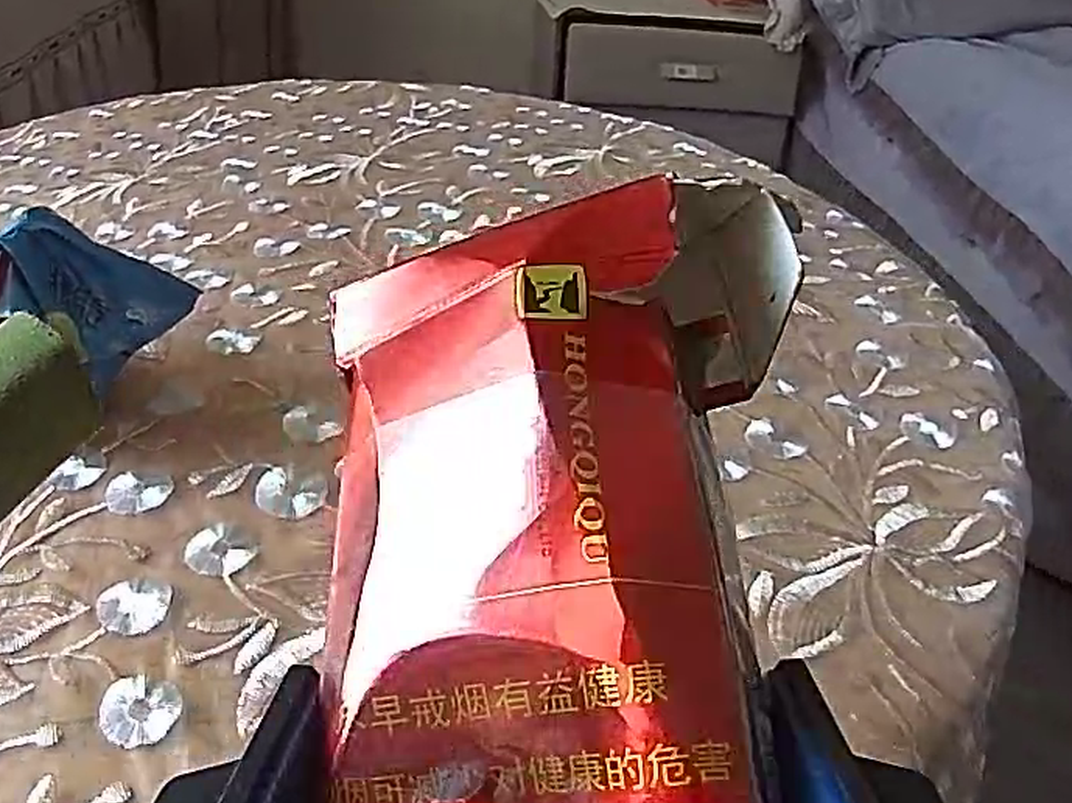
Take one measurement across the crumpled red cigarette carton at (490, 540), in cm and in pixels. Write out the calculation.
Actual size ≈ 4.8 cm
Opposite edges: (333, 547), (729, 531)
Size in the image = sqrt((729 - 333)^2 + (547 - 531)^2) = 396 px
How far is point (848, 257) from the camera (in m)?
0.503
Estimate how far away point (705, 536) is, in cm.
10.7
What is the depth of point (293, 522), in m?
0.304
